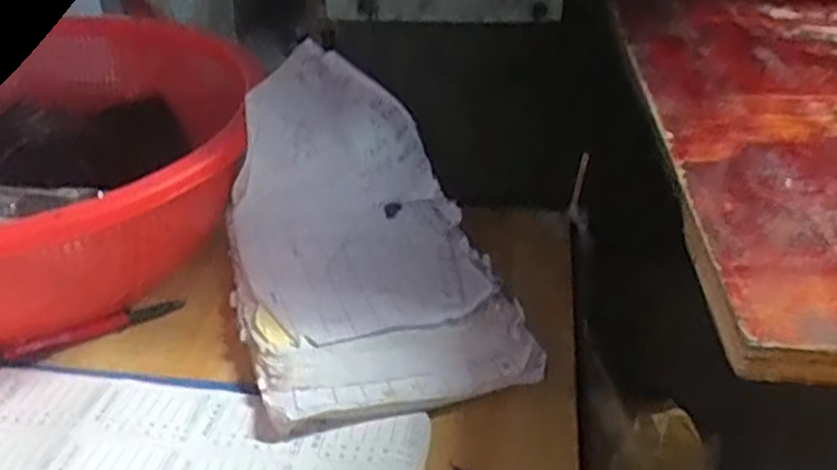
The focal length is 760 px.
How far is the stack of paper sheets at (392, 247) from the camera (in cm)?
55.6
